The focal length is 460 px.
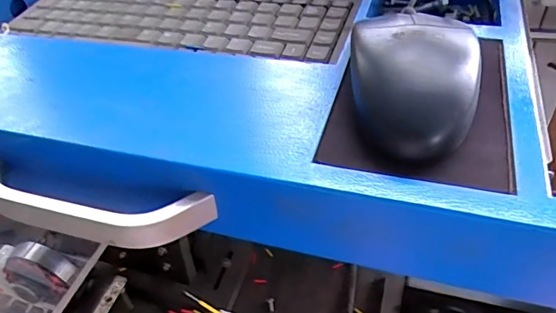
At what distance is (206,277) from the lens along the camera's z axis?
566 mm

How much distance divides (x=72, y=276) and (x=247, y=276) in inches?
8.18

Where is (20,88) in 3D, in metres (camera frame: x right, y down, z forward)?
(-0.154, -0.041, 0.268)

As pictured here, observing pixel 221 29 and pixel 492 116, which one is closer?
pixel 492 116

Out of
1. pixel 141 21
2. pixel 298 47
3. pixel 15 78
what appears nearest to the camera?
pixel 15 78

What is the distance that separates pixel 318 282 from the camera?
1.879 feet

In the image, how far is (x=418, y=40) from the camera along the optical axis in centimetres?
21.6

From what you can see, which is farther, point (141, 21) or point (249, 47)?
point (141, 21)

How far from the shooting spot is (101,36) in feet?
1.17

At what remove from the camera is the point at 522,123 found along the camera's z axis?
218 mm

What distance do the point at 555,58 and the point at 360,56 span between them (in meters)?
0.36

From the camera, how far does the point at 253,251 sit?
0.62 metres

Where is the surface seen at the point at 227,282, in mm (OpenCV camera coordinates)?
(-63, 156, 575)

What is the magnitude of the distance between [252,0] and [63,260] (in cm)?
36.5

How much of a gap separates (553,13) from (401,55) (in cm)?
34.1

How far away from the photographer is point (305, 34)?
0.34m

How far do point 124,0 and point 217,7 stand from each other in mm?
88

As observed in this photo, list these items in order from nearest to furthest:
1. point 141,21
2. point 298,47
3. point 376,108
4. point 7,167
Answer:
point 376,108 → point 7,167 → point 298,47 → point 141,21

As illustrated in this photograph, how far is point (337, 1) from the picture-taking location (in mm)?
366

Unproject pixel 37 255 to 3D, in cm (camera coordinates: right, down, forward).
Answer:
(-26.9, 11.0, 50.5)

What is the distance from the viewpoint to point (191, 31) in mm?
350

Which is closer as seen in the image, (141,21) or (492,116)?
(492,116)

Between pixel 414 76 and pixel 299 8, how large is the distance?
6.96 inches
